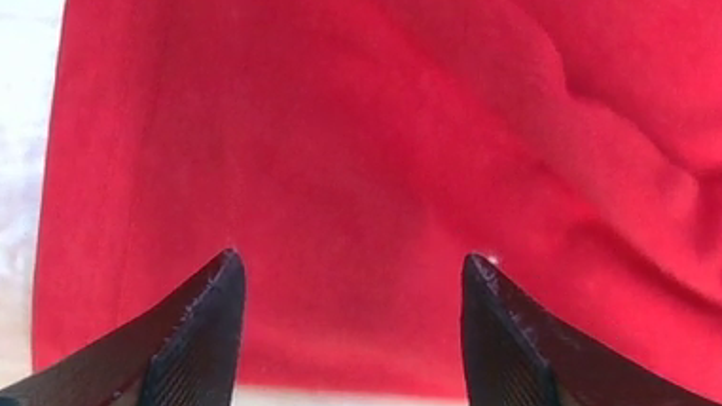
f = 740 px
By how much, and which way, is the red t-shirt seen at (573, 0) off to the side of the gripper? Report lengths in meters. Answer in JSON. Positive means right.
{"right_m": 0.051}
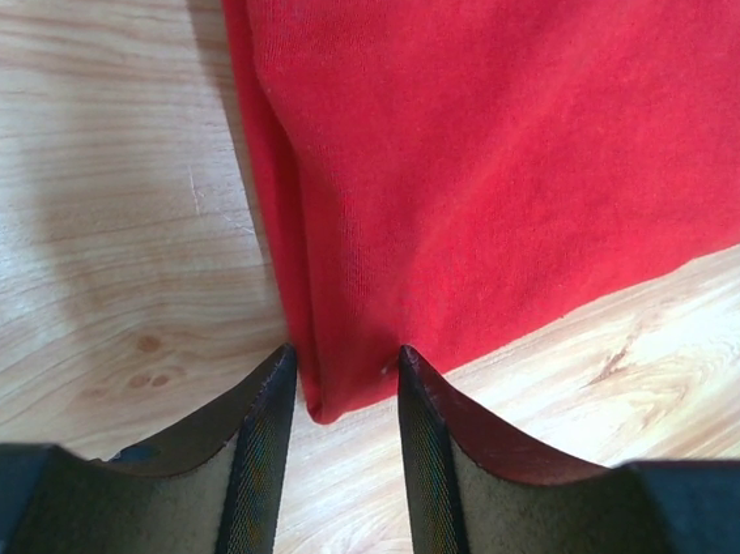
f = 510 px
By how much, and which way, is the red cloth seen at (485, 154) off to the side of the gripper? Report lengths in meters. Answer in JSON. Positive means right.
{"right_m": 0.040}
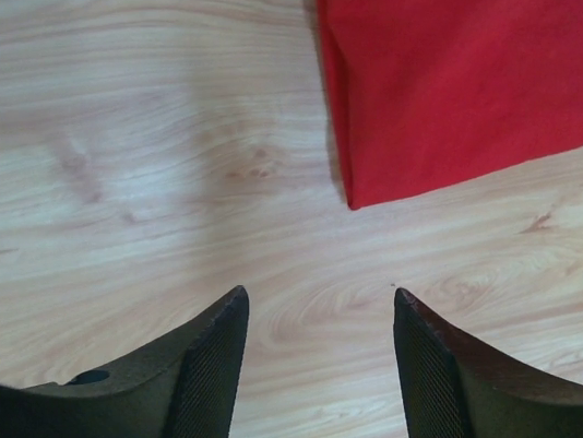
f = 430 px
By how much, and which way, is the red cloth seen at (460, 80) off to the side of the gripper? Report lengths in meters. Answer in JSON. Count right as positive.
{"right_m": 0.072}
